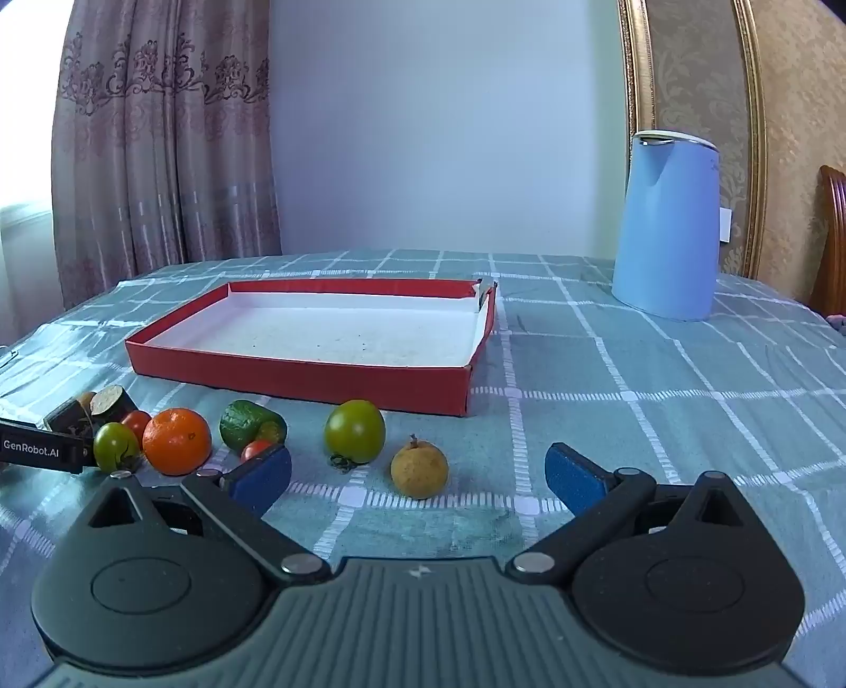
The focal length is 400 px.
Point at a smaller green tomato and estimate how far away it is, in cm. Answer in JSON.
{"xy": [116, 443], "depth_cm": 18.4}
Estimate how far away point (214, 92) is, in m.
1.016
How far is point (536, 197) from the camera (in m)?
1.044
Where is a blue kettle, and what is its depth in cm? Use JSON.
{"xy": [668, 254], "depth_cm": 39.6}
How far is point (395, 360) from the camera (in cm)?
32.6
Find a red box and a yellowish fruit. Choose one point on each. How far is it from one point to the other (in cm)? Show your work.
Red box: at (401, 345), depth ≈ 35.1 cm
Yellowish fruit: at (418, 467), depth ≈ 18.3 cm
Difference across the image ≈ 6.3 cm
Depth difference = 35.1 − 18.3 = 16.8 cm
Total distance = √(difference across the image² + depth difference²) = √(6.3² + 16.8²) = 17.9 cm
